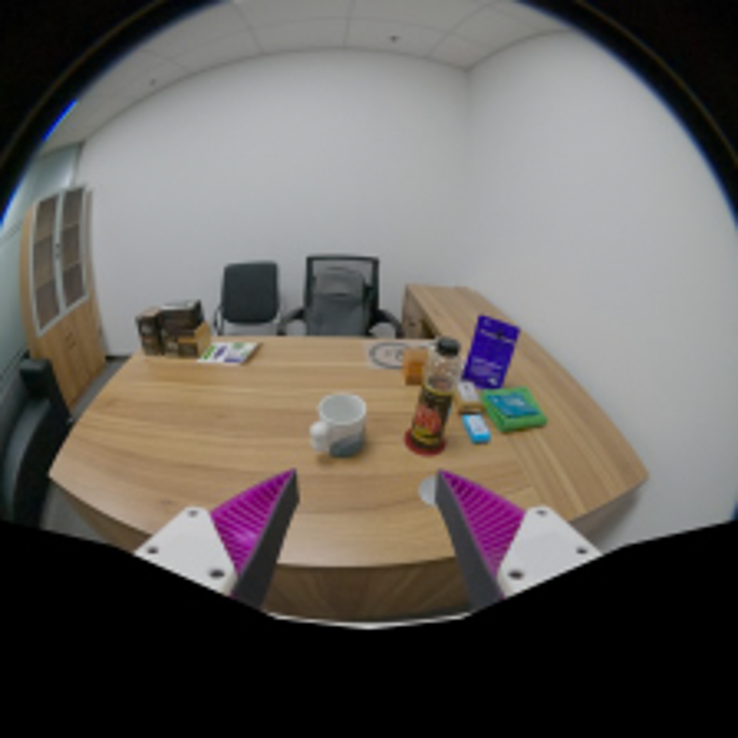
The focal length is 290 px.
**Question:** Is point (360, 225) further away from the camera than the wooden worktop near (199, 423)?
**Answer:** Yep

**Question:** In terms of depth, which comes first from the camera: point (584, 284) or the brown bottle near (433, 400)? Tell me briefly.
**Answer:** The brown bottle near (433, 400), it seems.

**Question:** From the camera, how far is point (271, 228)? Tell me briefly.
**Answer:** About 66.9in from the camera.

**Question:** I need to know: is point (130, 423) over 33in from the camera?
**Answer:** Nope

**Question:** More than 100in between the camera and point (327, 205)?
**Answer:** Nope

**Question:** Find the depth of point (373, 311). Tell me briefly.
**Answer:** About 64.5in from the camera.

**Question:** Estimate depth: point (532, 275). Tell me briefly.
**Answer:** Roughly 45.0in.

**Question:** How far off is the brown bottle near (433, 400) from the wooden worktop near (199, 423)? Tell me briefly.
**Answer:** About 20.2in, straight-line.

